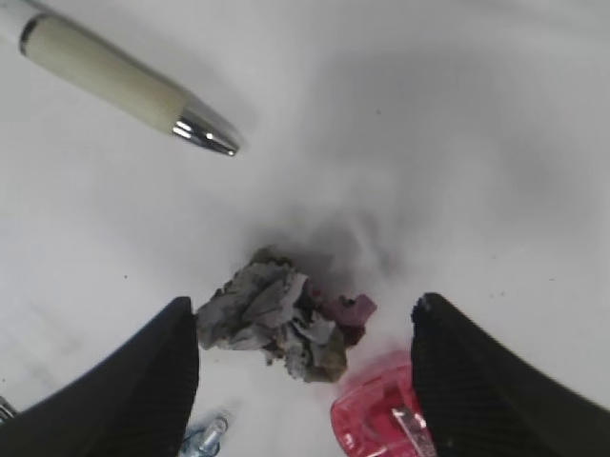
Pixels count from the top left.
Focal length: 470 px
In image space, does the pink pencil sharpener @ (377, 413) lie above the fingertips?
no
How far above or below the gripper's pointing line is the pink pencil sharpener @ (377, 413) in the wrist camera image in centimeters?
down: 4.5
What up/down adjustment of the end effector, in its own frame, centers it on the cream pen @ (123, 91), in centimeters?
up: 5.2
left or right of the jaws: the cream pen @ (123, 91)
left
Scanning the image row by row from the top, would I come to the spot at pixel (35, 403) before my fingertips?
no
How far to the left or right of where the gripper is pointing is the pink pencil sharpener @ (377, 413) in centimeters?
right: 2.3
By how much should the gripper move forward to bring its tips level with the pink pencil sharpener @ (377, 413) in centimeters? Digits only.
0.6
